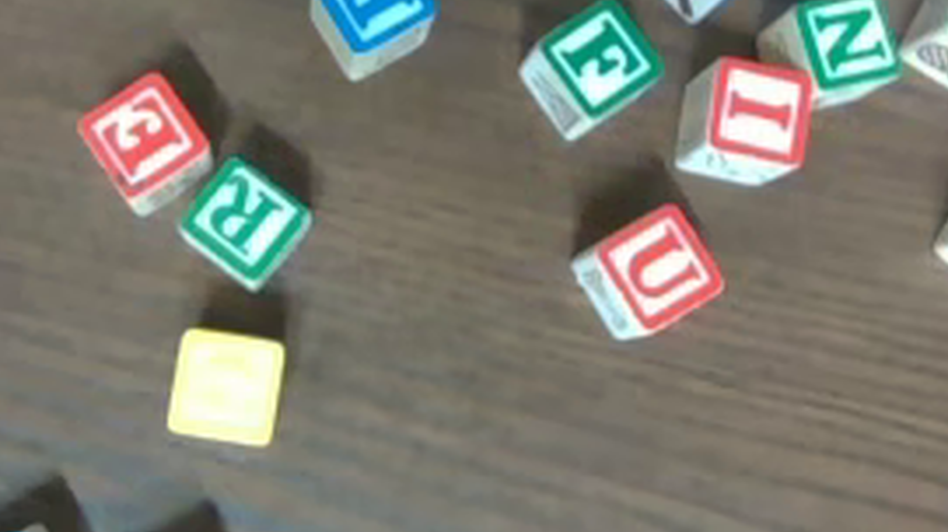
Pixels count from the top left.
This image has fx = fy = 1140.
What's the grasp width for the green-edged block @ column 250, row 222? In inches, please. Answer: About 1.2 in.
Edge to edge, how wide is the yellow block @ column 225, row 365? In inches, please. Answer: 1.2 in, roughly.
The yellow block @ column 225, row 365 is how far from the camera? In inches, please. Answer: The depth is 13.1 in.
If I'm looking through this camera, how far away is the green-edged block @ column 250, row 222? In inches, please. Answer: I'd estimate 13.4 in.
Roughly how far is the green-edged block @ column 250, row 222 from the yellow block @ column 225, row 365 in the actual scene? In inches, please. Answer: Best guess: 1.7 in.
